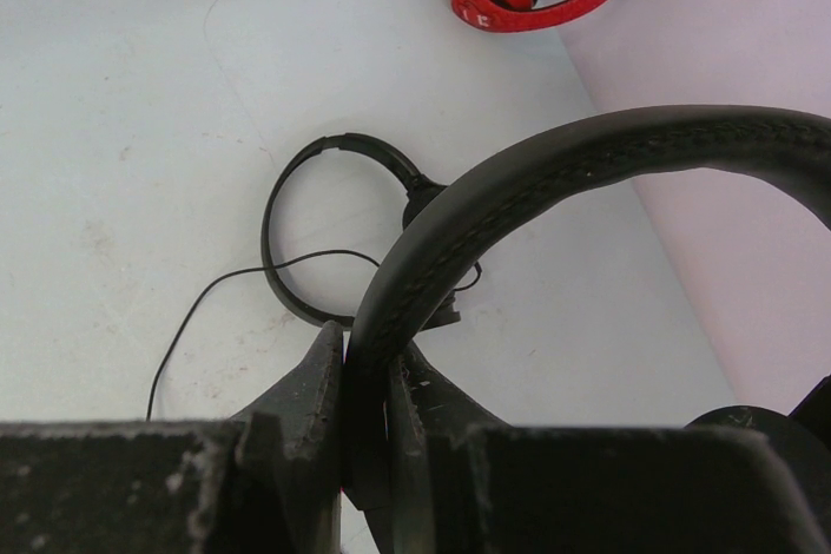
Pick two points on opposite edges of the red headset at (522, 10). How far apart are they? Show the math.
Real size ≈ 13.3 cm
Endpoints: (453, 10), (592, 10)
Apparent size = 592 − 453 = 139 px
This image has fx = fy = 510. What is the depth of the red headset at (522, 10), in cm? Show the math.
Depth = focal length × real size / apparent size = 510 × 13.3 / 139 = 48.8 cm
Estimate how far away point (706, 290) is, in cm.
56.8
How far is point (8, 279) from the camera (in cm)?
32.7
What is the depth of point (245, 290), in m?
0.386
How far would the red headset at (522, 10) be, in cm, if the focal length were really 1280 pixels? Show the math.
Depth = focal length × real size / apparent size = 1280 × 13.3 / 139 = 122.5 cm
